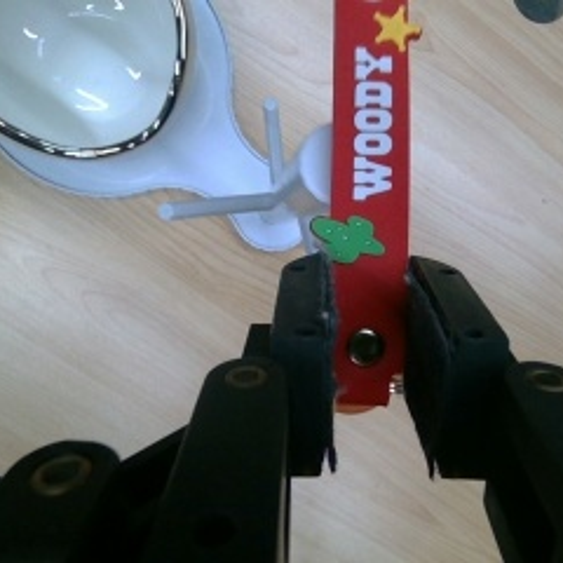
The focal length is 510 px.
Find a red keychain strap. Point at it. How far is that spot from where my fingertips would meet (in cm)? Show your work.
Where the fingertips would meet: at (365, 310), depth ~ 11.2 cm
Red keychain strap: at (362, 233), depth ~ 9.6 cm
Forward = object depth - fingertip depth = 9.6 - 11.2 = -1.6 cm
Right of the fingertips ~ -0.2 cm
Down from the fingertips ~ -1.5 cm
Total distance = sqrt(forward**2 + right**2 + down**2) = sqrt((-1.6)**2 + (-0.2)**2 + (-1.5)**2) = 2.2 cm
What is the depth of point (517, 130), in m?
0.387
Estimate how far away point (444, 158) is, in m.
0.381
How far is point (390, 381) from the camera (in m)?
0.097
